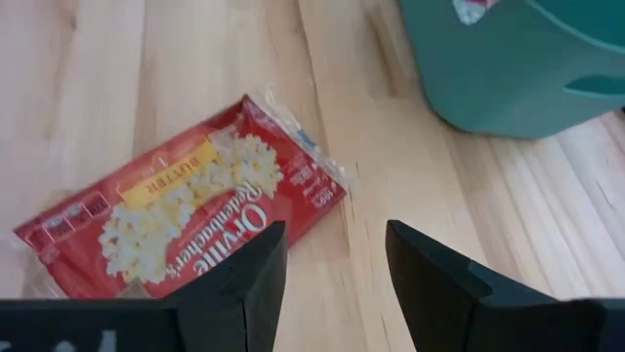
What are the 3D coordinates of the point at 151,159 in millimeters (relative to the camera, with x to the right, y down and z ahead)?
(-98, -11, 194)

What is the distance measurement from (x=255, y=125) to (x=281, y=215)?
6.7 centimetres

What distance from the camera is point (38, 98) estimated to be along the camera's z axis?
0.204m

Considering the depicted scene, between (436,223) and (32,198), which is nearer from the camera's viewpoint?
(32,198)

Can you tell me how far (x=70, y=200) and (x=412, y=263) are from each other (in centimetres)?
18.6

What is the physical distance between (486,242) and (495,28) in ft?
0.511

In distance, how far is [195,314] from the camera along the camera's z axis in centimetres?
3.9

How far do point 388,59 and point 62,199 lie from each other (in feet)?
0.941

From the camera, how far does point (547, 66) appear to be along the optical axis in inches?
7.99

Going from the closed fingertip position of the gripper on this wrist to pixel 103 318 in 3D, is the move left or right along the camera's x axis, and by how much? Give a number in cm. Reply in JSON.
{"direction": "left", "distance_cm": 3.3}

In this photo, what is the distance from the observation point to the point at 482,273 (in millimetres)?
67

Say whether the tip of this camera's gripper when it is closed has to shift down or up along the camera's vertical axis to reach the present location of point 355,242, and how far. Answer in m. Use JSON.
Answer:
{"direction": "down", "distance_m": 0.026}

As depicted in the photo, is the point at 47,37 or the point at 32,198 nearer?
the point at 32,198

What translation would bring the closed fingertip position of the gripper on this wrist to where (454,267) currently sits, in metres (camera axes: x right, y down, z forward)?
(0.022, 0.002, -0.039)

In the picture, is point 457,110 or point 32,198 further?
point 457,110

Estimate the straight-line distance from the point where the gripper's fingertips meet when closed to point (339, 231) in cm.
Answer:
11.2

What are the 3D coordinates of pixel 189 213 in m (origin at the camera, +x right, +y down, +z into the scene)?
(-0.072, 0.021, 0.187)

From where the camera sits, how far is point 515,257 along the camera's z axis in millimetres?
248

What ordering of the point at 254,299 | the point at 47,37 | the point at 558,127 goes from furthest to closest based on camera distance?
the point at 558,127 > the point at 47,37 > the point at 254,299

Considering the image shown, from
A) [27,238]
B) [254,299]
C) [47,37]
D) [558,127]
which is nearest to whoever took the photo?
[254,299]

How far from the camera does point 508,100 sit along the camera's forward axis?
0.787 ft

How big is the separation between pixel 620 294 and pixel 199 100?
37.5cm

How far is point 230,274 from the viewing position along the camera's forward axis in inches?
2.62

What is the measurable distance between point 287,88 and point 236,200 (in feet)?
0.370

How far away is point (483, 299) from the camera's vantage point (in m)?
0.057

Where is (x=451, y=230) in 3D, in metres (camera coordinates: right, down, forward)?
(0.110, 0.040, 0.244)

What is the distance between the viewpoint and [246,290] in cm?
6.0
